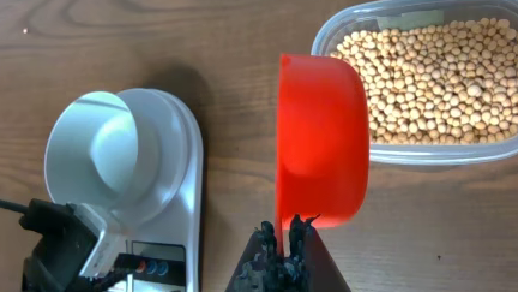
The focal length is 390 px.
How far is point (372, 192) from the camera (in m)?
0.334
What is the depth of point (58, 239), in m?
0.282
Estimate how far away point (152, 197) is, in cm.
37.8
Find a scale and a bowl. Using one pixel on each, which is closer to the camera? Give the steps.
Scale: at (124, 153), depth ≈ 40.2 cm
Bowl: at (425, 9), depth ≈ 28.3 cm
Depths: 28.3 < 40.2
Closer to the camera: bowl
